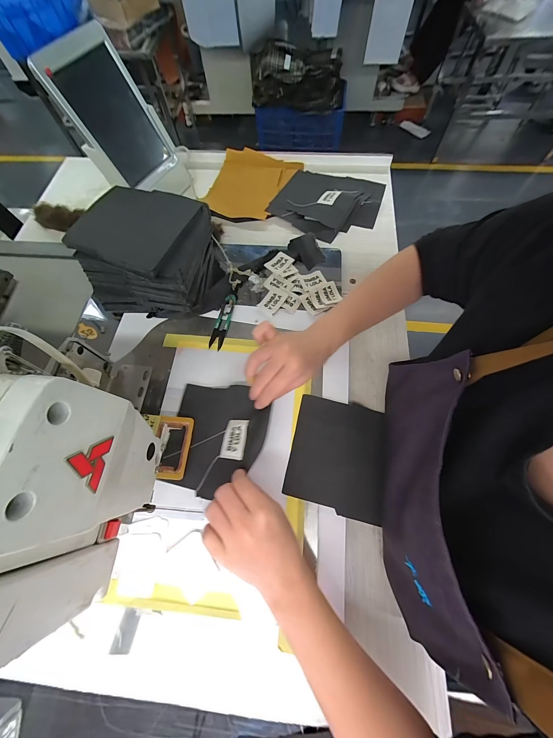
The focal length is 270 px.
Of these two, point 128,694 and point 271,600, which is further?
point 128,694

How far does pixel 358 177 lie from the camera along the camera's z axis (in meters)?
0.627

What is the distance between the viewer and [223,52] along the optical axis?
1.592 metres

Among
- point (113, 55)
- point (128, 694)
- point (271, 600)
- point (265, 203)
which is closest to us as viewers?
point (271, 600)

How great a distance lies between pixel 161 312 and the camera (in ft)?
1.507

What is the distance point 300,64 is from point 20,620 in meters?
2.396

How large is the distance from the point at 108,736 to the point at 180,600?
0.130 meters

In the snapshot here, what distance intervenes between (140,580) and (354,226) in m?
0.681

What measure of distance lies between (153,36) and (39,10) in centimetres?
50.0

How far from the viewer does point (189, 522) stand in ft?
1.141

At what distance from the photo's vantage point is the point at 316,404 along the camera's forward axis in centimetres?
40.1

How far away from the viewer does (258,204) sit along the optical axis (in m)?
0.649

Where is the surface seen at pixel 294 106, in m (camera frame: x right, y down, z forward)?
(0.111, -1.619, 1.674)

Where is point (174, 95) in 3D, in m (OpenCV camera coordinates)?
(-0.683, -1.834, 1.815)

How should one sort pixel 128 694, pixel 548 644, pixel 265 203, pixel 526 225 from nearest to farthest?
1. pixel 548 644
2. pixel 526 225
3. pixel 128 694
4. pixel 265 203

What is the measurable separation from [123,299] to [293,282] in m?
0.289

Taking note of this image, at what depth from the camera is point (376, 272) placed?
36.7cm

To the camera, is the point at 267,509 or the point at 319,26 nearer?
the point at 267,509

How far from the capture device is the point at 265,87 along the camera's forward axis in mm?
1533

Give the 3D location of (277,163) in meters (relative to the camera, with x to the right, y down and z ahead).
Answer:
(0.001, -0.475, 0.626)

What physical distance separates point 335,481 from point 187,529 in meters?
0.200

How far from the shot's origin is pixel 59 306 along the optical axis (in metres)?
0.512

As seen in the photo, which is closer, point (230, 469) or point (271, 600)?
point (271, 600)
